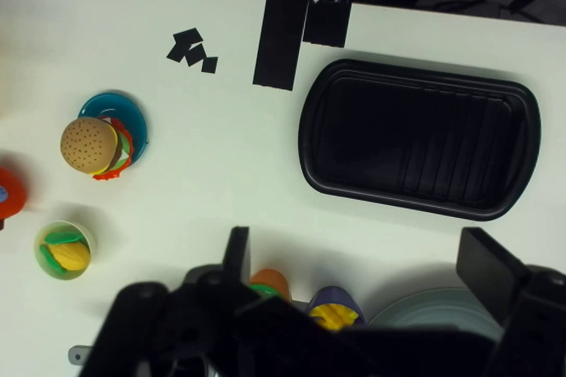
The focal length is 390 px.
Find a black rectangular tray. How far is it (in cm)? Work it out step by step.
Position in the image: (420, 137)
Opposite edges: (300, 124), (537, 157)
Apparent span = √((537 − 300)² + (157 − 124)²) = 239 px
Real span ≈ 25.0 cm
Depth = focal length × real span ÷ apparent span = 390 × 25.0 ÷ 239 = 40.8 cm
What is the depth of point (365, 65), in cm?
42.5
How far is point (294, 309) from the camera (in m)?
0.095
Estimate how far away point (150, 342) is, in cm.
9.0
